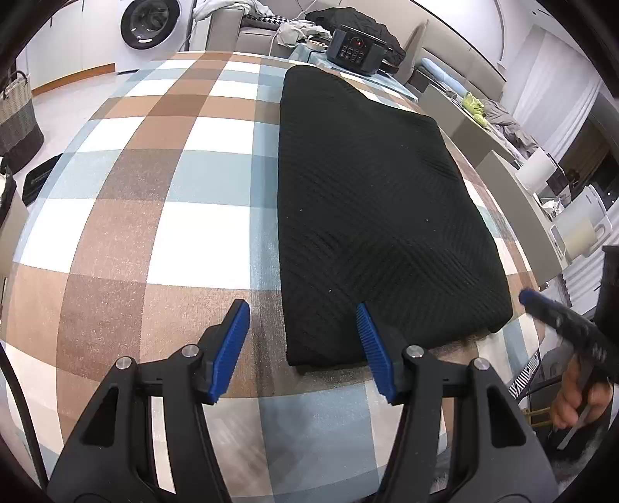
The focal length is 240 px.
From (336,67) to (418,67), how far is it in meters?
2.155

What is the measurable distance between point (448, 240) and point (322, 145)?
14.5 centimetres

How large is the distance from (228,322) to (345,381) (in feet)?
0.279

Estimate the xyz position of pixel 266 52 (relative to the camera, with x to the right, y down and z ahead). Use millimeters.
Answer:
(-243, -1327, 1236)

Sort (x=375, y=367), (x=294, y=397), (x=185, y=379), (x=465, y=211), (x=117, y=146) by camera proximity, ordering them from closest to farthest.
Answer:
(x=185, y=379), (x=375, y=367), (x=294, y=397), (x=117, y=146), (x=465, y=211)

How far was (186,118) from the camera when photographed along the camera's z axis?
223 millimetres

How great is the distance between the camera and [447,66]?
207.1cm

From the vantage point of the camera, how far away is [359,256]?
0.153 metres

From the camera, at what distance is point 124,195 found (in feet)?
0.493

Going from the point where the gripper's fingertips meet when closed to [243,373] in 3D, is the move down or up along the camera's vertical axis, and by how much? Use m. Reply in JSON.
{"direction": "down", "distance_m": 0.037}

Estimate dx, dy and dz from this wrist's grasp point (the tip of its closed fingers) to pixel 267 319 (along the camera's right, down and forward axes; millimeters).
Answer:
(-20, 10, 8)

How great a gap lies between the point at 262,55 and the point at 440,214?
1.742ft

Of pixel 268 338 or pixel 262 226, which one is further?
pixel 262 226

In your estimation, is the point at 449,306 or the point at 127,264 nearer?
the point at 127,264

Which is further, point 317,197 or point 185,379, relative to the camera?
point 317,197

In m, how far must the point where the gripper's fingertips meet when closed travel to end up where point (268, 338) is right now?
0.028

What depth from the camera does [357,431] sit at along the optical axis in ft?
0.365

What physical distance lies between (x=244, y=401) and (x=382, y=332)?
0.272ft

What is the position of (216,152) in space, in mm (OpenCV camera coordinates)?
(-81, -88, 204)

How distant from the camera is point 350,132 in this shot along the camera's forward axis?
0.743ft

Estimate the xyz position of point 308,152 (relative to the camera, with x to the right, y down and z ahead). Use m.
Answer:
(0.006, -0.079, 0.193)

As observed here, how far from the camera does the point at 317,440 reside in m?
0.104

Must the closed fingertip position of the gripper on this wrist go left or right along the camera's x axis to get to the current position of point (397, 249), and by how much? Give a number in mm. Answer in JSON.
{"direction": "right", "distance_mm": 69}

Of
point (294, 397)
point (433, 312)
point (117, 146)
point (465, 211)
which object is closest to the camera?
point (294, 397)

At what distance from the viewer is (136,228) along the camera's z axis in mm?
141

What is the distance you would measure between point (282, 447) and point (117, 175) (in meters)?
0.238

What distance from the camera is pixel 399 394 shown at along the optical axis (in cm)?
6.2
